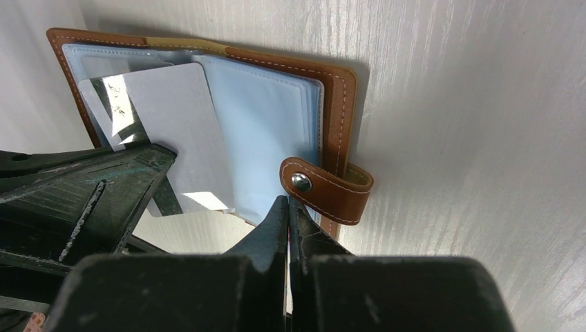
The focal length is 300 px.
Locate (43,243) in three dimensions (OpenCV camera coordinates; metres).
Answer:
(-0.124, 0.038, 0.148)

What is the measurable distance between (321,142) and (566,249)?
9.5 centimetres

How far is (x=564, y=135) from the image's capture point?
0.292ft

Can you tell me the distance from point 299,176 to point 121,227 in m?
0.105

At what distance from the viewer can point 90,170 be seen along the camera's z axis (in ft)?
0.468

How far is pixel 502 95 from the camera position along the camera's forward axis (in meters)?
0.091

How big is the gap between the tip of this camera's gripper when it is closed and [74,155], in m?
0.112

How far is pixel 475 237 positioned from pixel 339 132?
0.229ft

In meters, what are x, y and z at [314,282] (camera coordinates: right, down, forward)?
(0.003, 0.012, 0.032)

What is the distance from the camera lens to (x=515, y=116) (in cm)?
9.3

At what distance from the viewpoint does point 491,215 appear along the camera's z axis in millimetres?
112

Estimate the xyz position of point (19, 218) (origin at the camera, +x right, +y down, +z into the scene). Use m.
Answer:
(-0.132, 0.025, 0.144)

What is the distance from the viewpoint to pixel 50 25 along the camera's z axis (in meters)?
0.184

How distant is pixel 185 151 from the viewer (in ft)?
0.500

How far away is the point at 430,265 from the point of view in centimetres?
3.3

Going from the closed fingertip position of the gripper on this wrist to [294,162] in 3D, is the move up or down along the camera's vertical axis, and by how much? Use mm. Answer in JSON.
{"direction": "up", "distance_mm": 19}

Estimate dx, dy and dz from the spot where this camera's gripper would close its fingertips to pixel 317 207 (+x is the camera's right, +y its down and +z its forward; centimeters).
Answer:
(1.2, 0.0, -2.4)

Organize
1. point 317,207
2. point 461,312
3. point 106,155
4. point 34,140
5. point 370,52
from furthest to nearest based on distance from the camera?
point 34,140
point 106,155
point 317,207
point 370,52
point 461,312

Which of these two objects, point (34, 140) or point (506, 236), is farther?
point (34, 140)

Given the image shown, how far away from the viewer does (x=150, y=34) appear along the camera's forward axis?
0.147 metres

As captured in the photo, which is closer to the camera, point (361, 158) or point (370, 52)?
point (370, 52)

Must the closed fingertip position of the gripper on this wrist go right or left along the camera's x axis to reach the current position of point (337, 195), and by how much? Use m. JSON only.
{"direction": "right", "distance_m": 0.020}

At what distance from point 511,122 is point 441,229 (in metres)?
0.052

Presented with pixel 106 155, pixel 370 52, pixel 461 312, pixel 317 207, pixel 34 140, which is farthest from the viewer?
pixel 34 140

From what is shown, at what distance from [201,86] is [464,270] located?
0.415ft

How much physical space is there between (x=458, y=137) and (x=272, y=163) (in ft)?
0.249

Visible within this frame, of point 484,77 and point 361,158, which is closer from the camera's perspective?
point 484,77
